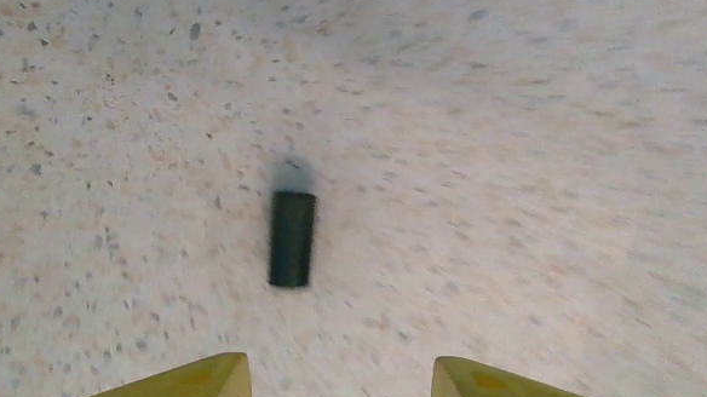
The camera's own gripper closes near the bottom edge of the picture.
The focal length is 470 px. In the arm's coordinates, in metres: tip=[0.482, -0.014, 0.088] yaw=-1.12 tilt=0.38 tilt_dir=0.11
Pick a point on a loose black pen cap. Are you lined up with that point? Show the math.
Loose black pen cap: at (292, 237)
Spot straight below the gripper: (313, 278)
Gap right in the image ≈ -0.007 m
Gap up in the image ≈ 0.018 m
Image right, in the arm's axes = (cos(yaw), sin(yaw)) = (cos(-1.12), sin(-1.12)) = (0.436, -0.900)
Image up, in the arm's axes = (-sin(yaw), cos(yaw)) = (0.900, 0.436)
Move = gap right × image right + gap up × image up = -0.007 × (0.436, -0.900) + 0.018 × (0.900, 0.436) = (0.013, 0.014) m
Goal = tip + move = (0.482, -0.014) + (0.013, 0.014) = (0.495, 0.000) m
Distance to move = √(0.013² + 0.014²) = 0.019 m
Lined up (within 0.02 m)? 0.019 < 0.02, so yes
